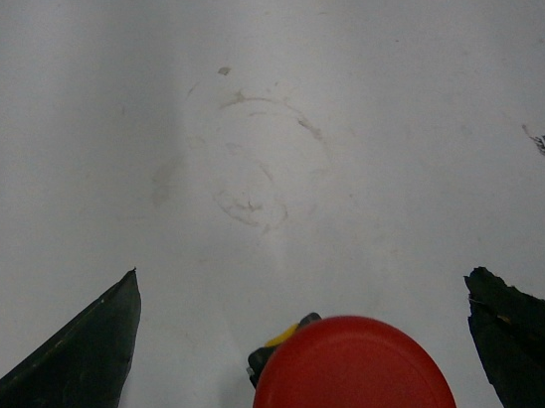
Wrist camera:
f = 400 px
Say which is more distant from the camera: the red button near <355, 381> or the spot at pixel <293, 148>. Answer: the spot at pixel <293, 148>
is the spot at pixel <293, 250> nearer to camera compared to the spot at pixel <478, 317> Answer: no
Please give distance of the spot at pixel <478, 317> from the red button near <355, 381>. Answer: ~0.036 m
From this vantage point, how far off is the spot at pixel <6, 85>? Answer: ~0.165 m
